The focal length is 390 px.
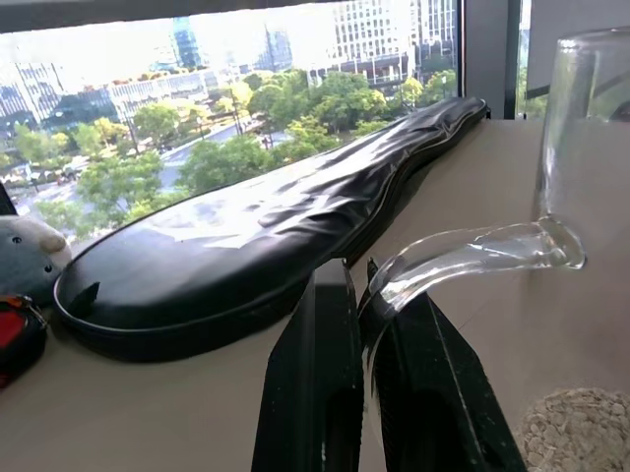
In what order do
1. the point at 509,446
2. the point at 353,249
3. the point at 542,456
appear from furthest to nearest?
the point at 353,249
the point at 542,456
the point at 509,446

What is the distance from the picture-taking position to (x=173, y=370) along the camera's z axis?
223 millimetres

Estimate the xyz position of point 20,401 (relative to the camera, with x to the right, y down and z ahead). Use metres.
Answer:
(-0.171, 0.094, 0.219)

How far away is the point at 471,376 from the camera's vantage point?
2.49 inches

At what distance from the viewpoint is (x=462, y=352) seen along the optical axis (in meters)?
0.07

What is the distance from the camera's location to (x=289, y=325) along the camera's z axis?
0.242ft

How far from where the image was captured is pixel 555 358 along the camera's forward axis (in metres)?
0.14

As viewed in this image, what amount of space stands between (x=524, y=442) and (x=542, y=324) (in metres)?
0.04

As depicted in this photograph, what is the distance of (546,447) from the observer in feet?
0.42

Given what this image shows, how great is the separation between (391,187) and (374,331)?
256 mm

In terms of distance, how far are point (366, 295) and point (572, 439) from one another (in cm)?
10.2

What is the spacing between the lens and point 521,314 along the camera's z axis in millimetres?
141

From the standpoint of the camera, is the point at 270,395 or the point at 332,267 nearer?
the point at 270,395

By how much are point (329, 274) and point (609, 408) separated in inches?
4.65

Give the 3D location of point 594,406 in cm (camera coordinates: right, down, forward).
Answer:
(9.4, 5.8, 13.1)

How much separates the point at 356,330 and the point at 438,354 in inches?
0.56

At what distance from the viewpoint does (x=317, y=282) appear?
3.12 inches

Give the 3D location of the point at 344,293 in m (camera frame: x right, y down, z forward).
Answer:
(0.005, 0.011, 0.076)

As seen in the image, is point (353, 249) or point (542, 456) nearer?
point (542, 456)

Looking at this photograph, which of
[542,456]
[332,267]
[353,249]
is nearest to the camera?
[332,267]

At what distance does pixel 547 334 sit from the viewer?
0.450 feet
